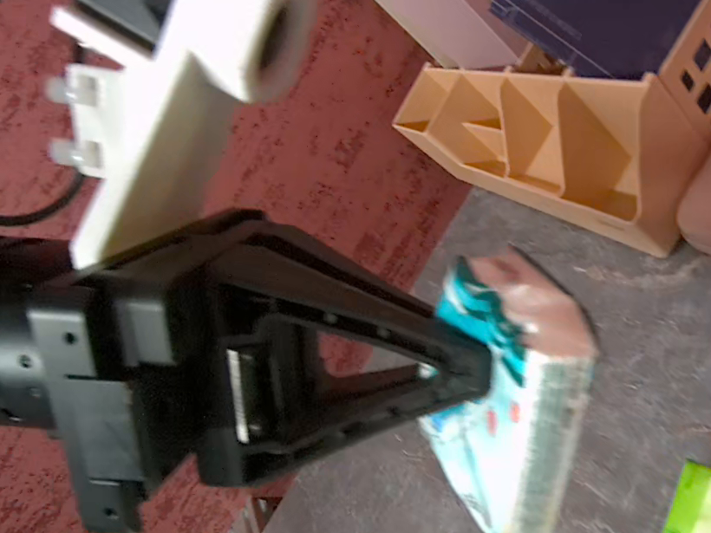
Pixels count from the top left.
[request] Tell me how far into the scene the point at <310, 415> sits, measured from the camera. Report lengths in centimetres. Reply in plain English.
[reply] The distance between the lens and the point at <310, 415> is 18.4 centimetres.
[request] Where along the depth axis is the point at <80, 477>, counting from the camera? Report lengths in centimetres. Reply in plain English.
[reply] From the look of it, the point at <80, 477> is 16.2 centimetres from the camera.
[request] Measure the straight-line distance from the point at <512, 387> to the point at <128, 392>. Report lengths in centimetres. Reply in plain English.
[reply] The 3D distance between the point at <512, 387> and the point at <128, 392> comes to 9.4 centimetres.
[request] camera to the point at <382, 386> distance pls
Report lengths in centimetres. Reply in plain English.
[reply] The camera sees the point at <382, 386> at a depth of 19.0 centimetres.
